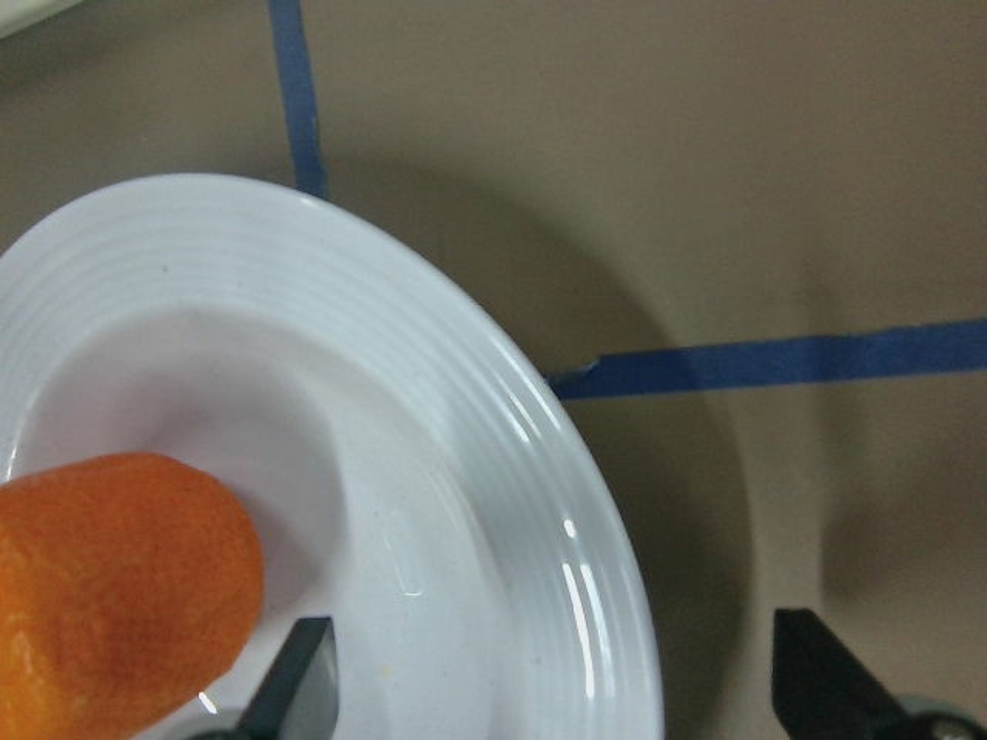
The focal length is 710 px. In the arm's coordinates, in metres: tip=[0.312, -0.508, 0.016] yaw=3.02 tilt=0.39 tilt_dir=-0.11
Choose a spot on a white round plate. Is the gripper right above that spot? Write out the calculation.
White round plate: pixel (218, 322)
Spot straight below the gripper: (551, 633)
Gap right in the image ≈ -0.082 m
Gap up in the image ≈ 0.071 m
Image right, in the arm's axes = (cos(yaw), sin(yaw)) = (cos(3.02), sin(3.02)) = (-0.993, 0.121)
Image up, in the arm's axes = (-sin(yaw), cos(yaw)) = (-0.121, -0.993)
Move = gap right · image right + gap up · image up = -0.082 · (-0.993, 0.121) + 0.071 · (-0.121, -0.993) = (0.073, -0.080) m
Target = tip + move = (0.312, -0.508) + (0.073, -0.080) = (0.385, -0.588) m
Distance to move = √(0.073² + (-0.080)²) = 0.108 m
Lined up (within 0.02 m)? 0.108 ≥ 0.02, so no
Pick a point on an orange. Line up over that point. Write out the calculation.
Orange: pixel (131, 566)
Spot straight below the gripper: (551, 633)
Gap right in the image ≈ -0.084 m
Gap up in the image ≈ 0.018 m
Image right, in the arm's axes = (cos(yaw), sin(yaw)) = (cos(3.02), sin(3.02)) = (-0.993, 0.121)
Image up, in the arm's axes = (-sin(yaw), cos(yaw)) = (-0.121, -0.993)
Move = gap right · image right + gap up · image up = -0.084 · (-0.993, 0.121) + 0.018 · (-0.121, -0.993) = (0.081, -0.028) m
Target = tip + move = (0.312, -0.508) + (0.081, -0.028) = (0.393, -0.536) m
Distance to move = √(0.081² + (-0.028)²) = 0.086 m
Lined up to begin with (within 0.02 m)? 0.086 ≥ 0.02, so no
